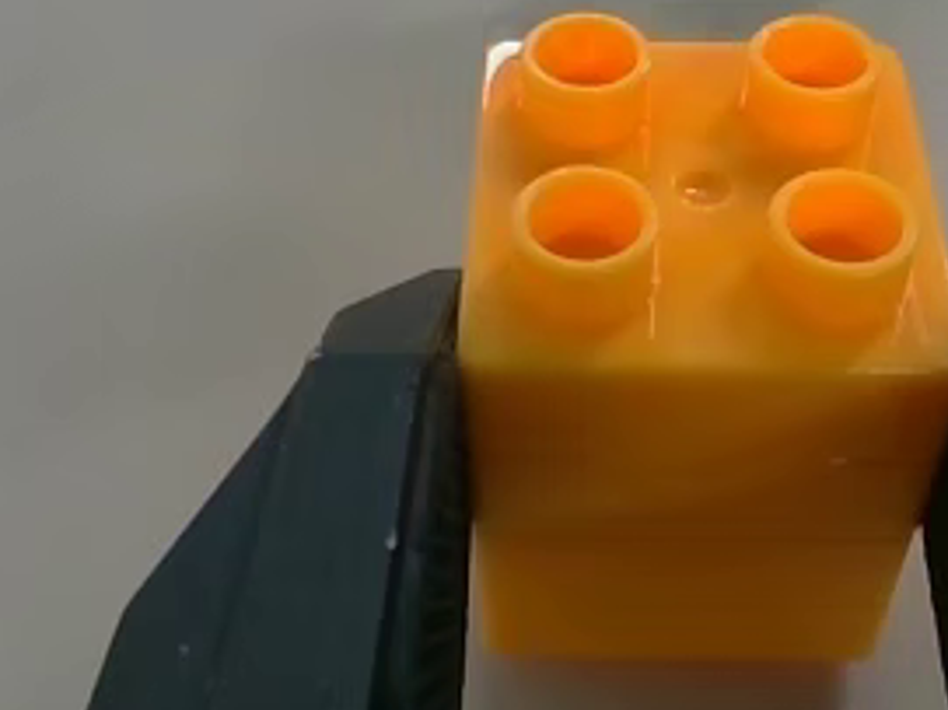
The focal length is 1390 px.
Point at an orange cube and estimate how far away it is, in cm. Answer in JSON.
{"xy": [708, 341], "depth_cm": 8.3}
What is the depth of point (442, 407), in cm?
7.9
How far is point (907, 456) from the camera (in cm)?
8.8
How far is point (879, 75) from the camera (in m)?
0.10
